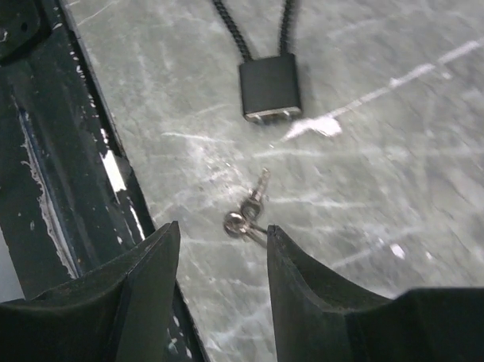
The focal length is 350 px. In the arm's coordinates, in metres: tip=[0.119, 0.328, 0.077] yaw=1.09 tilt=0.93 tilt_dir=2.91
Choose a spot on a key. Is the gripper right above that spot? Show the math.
Key: at (246, 213)
Where the gripper would land: (260, 221)
Offset right in the picture ≈ -0.009 m
Offset up in the picture ≈ 0.004 m
Picture right, in the arm's axes = (cos(yaw), sin(yaw)) = (cos(1.09), sin(1.09)) = (0.462, 0.887)
Picture up, in the arm's axes = (-sin(yaw), cos(yaw)) = (-0.887, 0.462)
Move = offset right × picture right + offset up × picture up = -0.009 × (0.462, 0.887) + 0.004 × (-0.887, 0.462) = (-0.008, -0.006) m
New position = tip + move = (0.119, 0.328) + (-0.008, -0.006) = (0.111, 0.322) m
Distance to move = √((-0.008)² + (-0.006)²) = 0.010 m
Lined up (within 0.02 m)? 0.010 < 0.02, so yes
